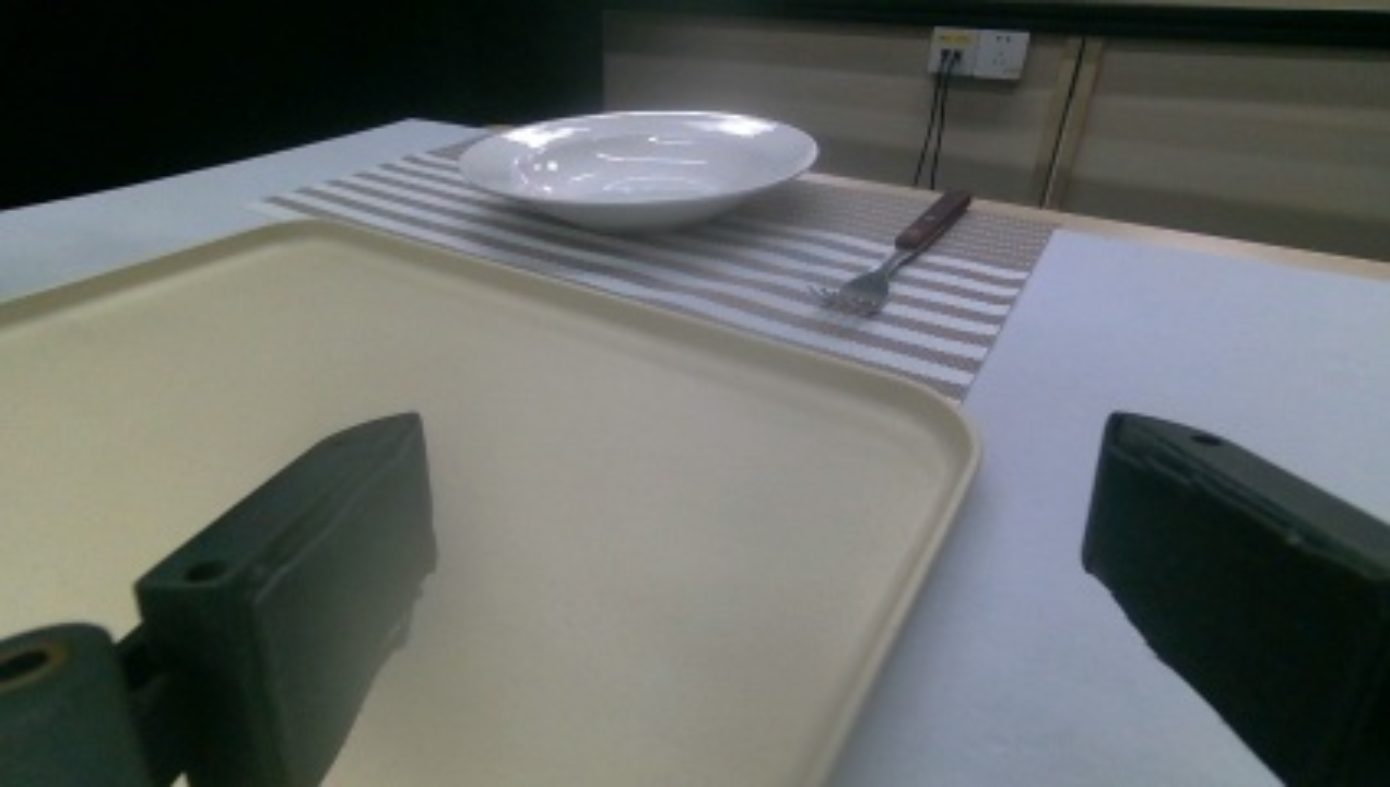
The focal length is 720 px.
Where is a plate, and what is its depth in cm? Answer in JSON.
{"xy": [624, 172], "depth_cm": 48.0}
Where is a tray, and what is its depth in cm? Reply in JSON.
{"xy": [703, 483], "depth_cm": 21.3}
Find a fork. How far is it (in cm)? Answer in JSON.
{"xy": [860, 296], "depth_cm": 32.7}
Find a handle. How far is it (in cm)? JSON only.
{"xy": [932, 221], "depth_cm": 38.6}
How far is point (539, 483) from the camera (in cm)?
21.5
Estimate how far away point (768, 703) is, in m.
0.152
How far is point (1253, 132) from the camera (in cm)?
119.7
